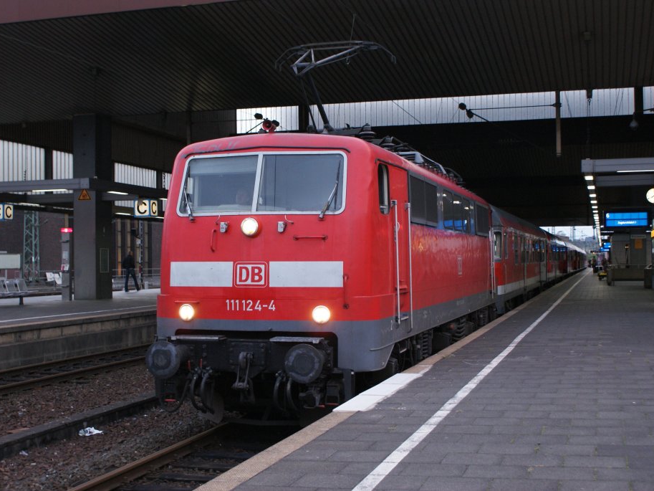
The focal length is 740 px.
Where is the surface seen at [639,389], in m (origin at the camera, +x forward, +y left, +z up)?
(7.80, -3.27, -1.51)

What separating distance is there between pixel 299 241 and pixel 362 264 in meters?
0.70

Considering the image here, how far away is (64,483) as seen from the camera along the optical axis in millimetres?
7040

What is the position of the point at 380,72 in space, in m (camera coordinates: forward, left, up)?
(19.98, -1.45, 4.67)

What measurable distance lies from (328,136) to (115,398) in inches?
224

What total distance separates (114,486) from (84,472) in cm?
90

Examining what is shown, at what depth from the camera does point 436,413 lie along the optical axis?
6.71 m

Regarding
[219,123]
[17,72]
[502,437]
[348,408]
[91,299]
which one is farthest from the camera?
[219,123]

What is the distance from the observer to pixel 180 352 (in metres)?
7.66

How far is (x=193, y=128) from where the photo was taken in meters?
29.5

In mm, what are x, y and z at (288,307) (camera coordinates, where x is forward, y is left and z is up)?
(7722, 404, -651)

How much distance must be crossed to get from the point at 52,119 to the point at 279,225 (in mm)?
19495

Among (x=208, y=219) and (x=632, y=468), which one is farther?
(x=208, y=219)

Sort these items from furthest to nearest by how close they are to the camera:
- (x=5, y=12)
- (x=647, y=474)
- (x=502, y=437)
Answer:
(x=5, y=12)
(x=502, y=437)
(x=647, y=474)

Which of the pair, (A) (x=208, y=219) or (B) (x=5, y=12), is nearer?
(A) (x=208, y=219)

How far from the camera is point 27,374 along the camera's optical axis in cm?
1334

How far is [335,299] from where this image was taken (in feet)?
25.0

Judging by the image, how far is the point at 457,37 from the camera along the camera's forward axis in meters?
17.6

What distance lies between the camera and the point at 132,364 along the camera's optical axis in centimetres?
1462

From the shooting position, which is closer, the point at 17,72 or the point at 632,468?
the point at 632,468

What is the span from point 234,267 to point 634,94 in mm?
21906

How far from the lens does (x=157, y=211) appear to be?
23.9 m

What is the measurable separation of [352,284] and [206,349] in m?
1.70
